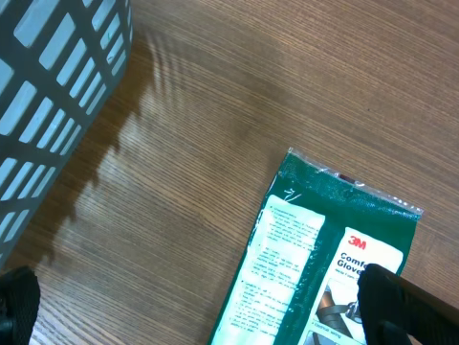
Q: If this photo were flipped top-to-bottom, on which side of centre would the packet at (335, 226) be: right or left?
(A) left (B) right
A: (B) right
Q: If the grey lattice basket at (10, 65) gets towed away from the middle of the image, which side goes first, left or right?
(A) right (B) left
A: (B) left
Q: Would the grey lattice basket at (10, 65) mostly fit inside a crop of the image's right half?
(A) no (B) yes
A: (A) no
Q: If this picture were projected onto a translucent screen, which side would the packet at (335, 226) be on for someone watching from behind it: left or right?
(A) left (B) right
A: (A) left
